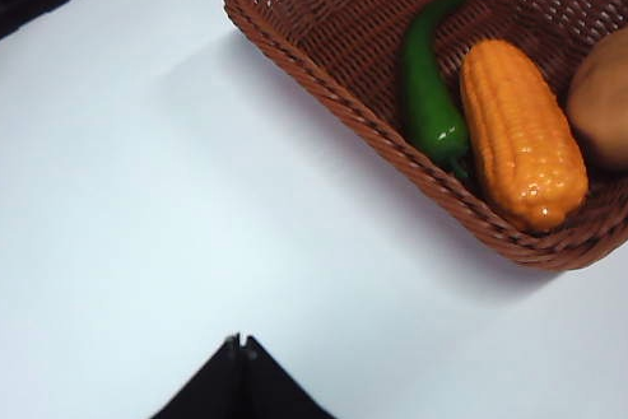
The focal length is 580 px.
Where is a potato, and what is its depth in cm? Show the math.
Location: (604, 92)
Edge pixels: (603, 38), (603, 167)
Size in the image = 167 − 38 = 129 px
Physical size ≈ 6.9 cm
Distance from the camera = focal length × physical size ÷ size in the image = 580 × 6.9 ÷ 129 = 31.0 cm
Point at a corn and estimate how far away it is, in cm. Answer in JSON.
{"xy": [530, 167], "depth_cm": 29.1}
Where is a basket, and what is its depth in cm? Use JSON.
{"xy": [326, 5], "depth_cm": 43.5}
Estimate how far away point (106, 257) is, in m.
0.389
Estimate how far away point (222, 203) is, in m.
0.393
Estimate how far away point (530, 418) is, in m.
0.290
